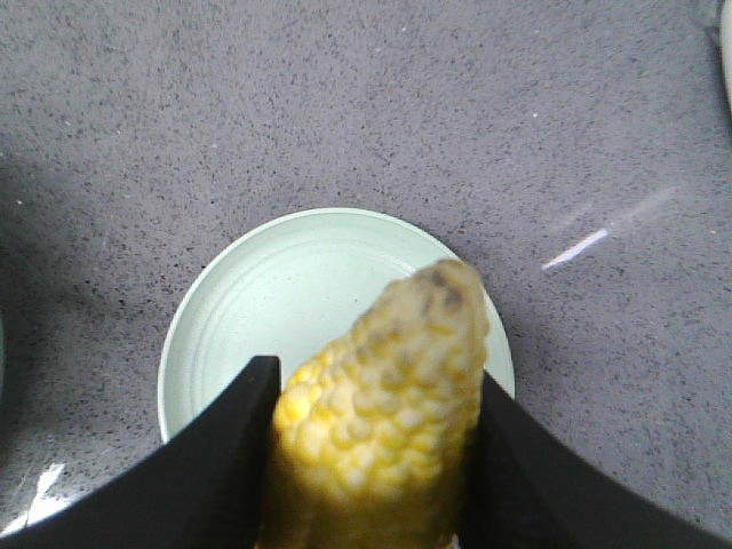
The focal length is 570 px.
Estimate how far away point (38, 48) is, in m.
0.372
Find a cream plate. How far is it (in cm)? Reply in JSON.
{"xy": [288, 288], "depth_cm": 34.3}
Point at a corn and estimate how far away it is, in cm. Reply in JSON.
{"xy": [374, 422], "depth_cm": 8.7}
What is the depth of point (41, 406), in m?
0.316
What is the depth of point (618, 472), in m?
0.362
